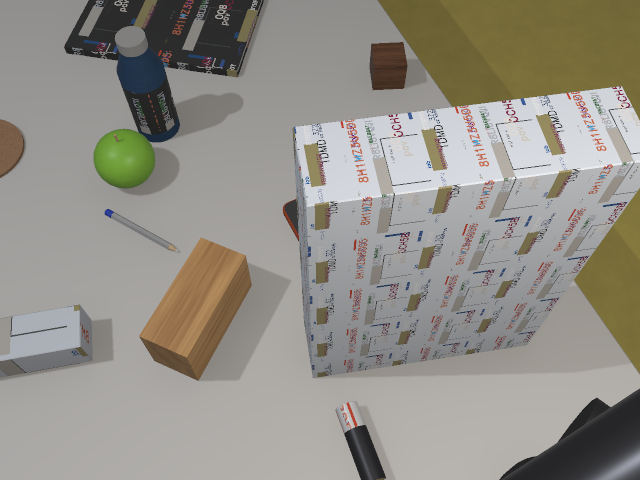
**how much farther is the bottle at pixel [146, 86] compared to the box at pixel [454, 222]
[centimeters]**
27.8

**how much farther is the cube at pixel [388, 66] compared to the point at [576, 301]
[centimeters]**
11.0

**how much farther is the point at [148, 21] compared to the point at [117, 212]
[centimeters]**
13.3

**distance camera the pencil at pixel [139, 230]
[centimeters]**
70.2

**depth of the point at [160, 321]
[centimeters]**
59.0

**Work out how far the point at [442, 104] is from the camera's viewpoint. [centimeters]**
79.8

**How far apart, point to point, are the point at [117, 212] and the pencil at pixel [139, 230], in centimeters?**
4.0

